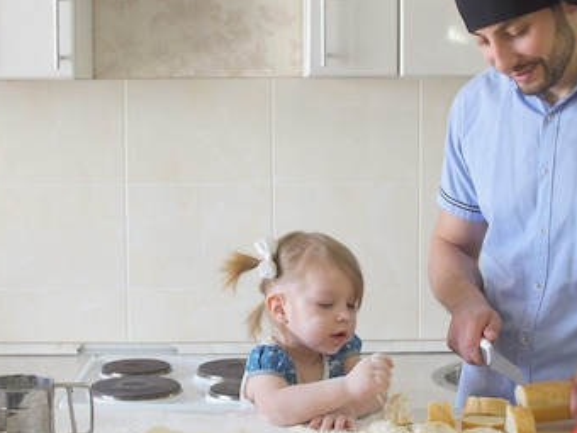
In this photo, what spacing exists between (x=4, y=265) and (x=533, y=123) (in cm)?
151

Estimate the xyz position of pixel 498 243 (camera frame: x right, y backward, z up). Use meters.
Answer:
(0.36, -2.06, -0.05)

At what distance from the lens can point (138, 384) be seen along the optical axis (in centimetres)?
257

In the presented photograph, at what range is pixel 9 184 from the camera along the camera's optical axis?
116 inches

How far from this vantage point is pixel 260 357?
1.93 m

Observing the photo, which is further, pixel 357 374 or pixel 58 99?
pixel 58 99

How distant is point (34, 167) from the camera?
9.67 feet

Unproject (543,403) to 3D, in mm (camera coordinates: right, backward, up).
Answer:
(355, -1693, -260)

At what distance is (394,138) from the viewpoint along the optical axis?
2.96 m

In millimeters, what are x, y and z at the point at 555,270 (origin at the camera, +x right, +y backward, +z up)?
(434, -1974, -88)

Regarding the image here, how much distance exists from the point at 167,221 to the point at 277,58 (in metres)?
0.49

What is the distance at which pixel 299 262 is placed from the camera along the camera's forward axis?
2.05 meters

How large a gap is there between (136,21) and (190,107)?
0.25 metres

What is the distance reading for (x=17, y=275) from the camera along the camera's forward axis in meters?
2.97

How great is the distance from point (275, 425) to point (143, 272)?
1287mm

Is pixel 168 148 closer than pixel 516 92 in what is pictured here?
No

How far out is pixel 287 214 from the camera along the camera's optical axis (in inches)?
117

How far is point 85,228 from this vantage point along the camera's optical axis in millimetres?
2965

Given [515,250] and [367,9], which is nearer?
[515,250]

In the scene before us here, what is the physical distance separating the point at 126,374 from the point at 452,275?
0.91 m

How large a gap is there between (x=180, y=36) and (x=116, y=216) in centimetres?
47
